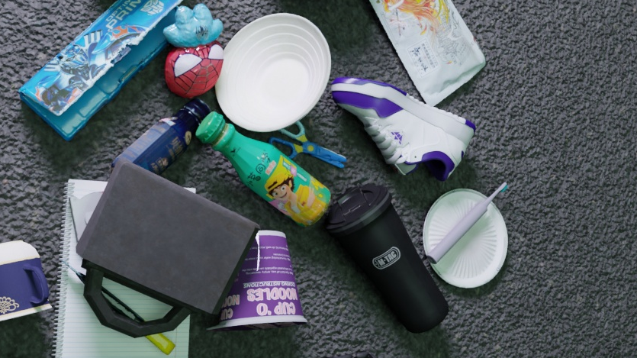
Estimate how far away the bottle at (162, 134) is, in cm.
95.3
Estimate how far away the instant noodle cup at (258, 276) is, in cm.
95.0
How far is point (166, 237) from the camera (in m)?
0.832
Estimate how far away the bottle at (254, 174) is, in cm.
97.4
